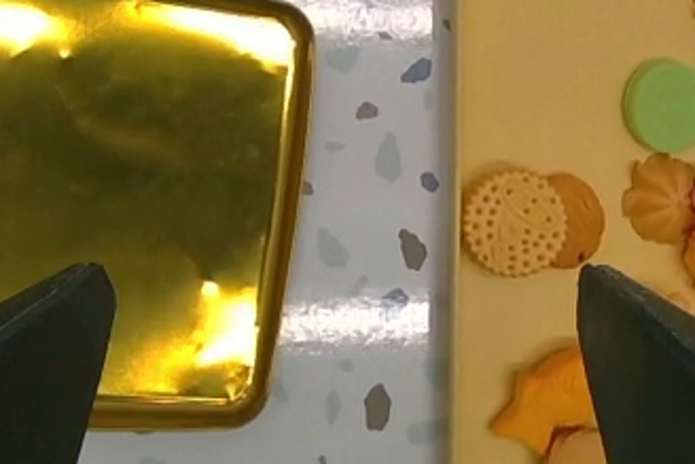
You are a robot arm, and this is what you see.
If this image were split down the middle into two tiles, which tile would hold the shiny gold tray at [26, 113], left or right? left
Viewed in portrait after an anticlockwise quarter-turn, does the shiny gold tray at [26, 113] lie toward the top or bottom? bottom
